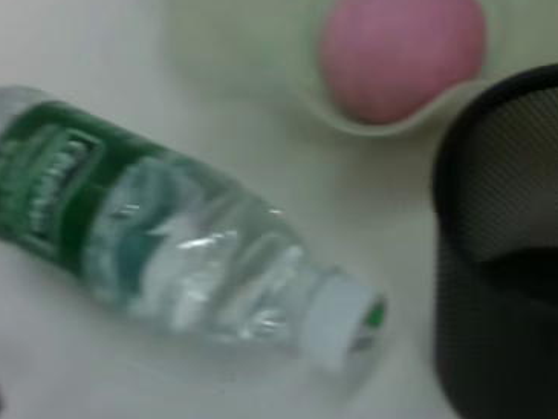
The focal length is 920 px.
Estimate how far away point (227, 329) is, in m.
0.311
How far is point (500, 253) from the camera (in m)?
0.334
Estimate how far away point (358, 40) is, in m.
0.348
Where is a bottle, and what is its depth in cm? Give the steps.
Pixel: (161, 236)
Edges: (121, 310), (196, 161)
Size in pixels = sqrt((196 - 121)^2 + (310 - 161)^2) = 167 px
True size: about 5.8 cm
Distance = focal length * true size / size in pixels = 920 * 5.8 / 167 = 32.0 cm
